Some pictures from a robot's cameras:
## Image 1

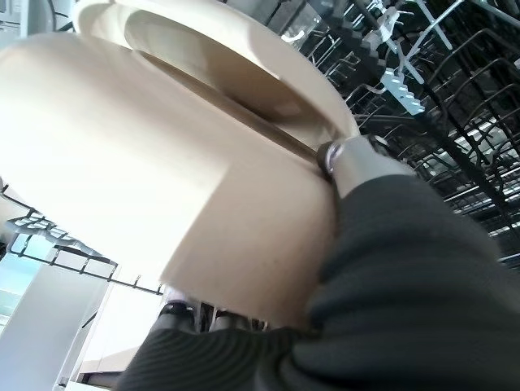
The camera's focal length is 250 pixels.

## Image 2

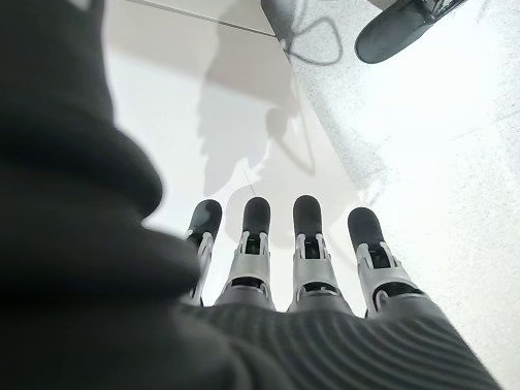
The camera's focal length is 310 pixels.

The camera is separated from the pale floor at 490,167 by 534 mm.
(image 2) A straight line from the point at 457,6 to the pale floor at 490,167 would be 262 mm long.
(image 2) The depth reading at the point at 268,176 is 267 mm.
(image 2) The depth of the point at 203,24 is 280 mm.
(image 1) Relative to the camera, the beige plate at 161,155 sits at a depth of 70 mm.
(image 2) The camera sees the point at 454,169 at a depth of 551 mm.
